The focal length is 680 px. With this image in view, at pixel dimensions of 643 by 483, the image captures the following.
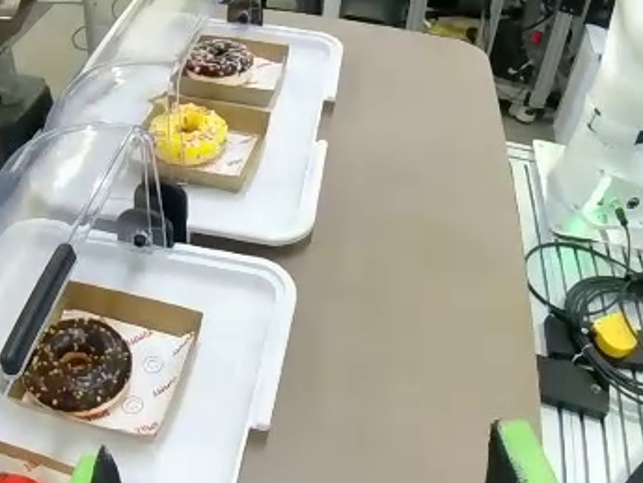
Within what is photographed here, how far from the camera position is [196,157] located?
0.755 metres

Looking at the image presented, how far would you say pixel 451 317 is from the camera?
0.660 metres

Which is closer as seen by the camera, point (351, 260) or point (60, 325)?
point (60, 325)

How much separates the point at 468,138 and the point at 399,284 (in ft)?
0.964

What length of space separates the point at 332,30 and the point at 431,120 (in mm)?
264

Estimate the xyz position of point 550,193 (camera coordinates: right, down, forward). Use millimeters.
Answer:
(373, -78, 1053)

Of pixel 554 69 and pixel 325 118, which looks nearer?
pixel 325 118

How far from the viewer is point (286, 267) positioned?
68.0cm

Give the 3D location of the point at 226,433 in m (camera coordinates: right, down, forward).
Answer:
(-0.075, 0.156, 0.530)

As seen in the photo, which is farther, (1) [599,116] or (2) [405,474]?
(1) [599,116]

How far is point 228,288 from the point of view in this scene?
2.078 feet

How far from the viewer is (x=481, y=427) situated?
57.5 cm

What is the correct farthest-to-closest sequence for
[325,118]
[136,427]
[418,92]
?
[418,92] → [325,118] → [136,427]

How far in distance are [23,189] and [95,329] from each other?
0.145m

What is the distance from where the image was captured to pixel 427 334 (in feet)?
2.103

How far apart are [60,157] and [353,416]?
324mm

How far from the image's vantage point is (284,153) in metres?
0.798

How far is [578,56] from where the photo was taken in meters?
2.323

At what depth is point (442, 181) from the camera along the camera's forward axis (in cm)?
81.1

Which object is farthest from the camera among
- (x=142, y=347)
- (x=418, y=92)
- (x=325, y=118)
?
(x=418, y=92)

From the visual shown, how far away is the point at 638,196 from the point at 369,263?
0.540 metres

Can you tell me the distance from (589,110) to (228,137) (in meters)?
0.544

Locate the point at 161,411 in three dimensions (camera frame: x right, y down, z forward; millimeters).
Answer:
(-130, 140, 533)
